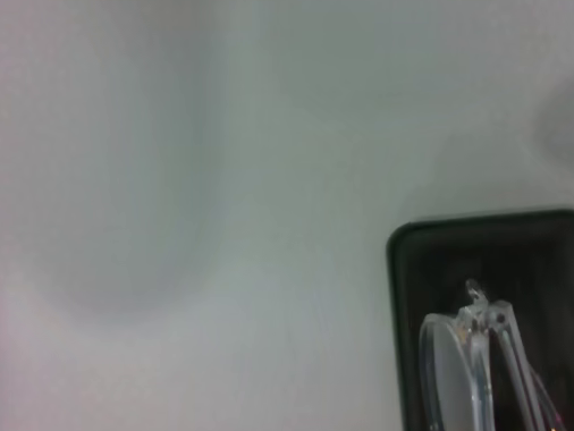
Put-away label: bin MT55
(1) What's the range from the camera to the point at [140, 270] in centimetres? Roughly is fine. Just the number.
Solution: 25
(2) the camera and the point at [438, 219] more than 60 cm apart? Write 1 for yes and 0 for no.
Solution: 0
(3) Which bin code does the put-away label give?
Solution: Bin MT55
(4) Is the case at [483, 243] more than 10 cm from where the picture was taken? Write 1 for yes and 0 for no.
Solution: 1
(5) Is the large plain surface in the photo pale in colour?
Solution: Yes, it's pale.
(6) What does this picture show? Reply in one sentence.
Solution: A blurry view of a pale surface with a dark, round-cornered container at the lower right holding a shiny silvery hinged object.
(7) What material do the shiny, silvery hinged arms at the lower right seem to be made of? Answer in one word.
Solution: Metal
